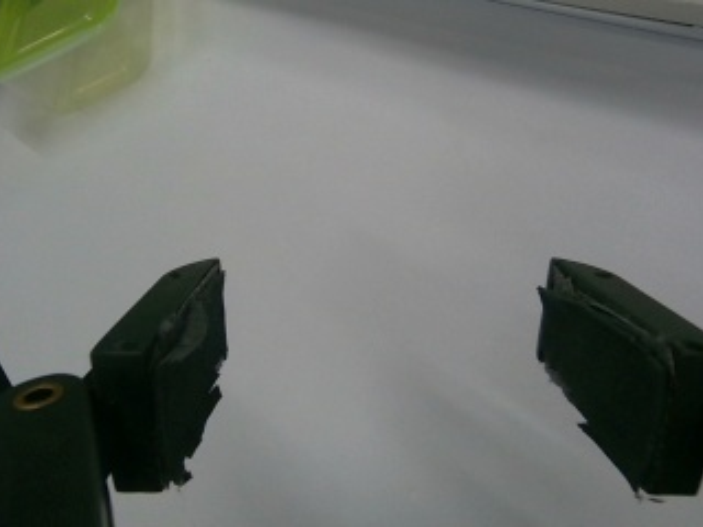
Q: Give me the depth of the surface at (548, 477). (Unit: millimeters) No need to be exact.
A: ~146mm
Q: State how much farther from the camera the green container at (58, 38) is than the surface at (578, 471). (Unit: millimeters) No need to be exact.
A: ~141mm
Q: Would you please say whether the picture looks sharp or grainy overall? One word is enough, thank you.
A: Grainy
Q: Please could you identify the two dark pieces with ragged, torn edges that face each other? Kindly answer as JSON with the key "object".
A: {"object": "gripper jaws"}
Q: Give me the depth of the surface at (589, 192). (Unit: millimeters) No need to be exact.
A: ~187mm
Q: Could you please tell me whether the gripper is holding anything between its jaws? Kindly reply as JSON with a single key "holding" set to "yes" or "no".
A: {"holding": "no"}
